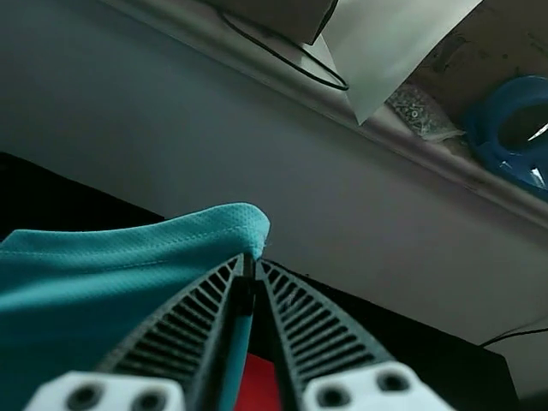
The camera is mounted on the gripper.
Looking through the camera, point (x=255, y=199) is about 488 mm away.
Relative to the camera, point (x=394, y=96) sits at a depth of 389 mm.
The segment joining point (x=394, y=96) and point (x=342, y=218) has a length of 165 mm.
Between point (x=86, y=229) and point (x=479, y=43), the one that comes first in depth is point (x=479, y=43).
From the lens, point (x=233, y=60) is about 360 mm away.
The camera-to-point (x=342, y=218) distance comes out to 489 mm.
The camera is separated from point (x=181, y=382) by 80 mm.
